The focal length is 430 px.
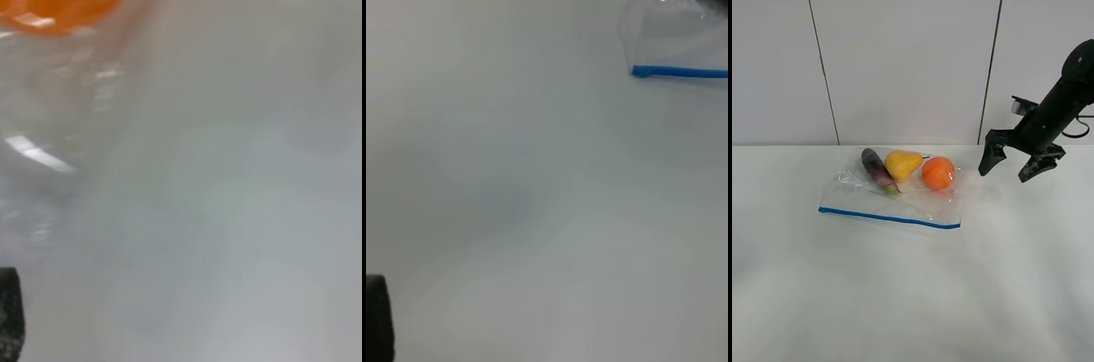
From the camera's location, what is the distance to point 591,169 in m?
0.24

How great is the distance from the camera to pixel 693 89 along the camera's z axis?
0.26 metres

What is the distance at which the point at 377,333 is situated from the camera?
95 mm

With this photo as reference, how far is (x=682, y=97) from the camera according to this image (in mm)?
255

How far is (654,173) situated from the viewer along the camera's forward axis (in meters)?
0.23

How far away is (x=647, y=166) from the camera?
0.24 m

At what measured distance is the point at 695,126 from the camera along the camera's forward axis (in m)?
0.25

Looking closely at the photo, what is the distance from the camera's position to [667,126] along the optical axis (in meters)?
0.25

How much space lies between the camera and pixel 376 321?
3.74 inches
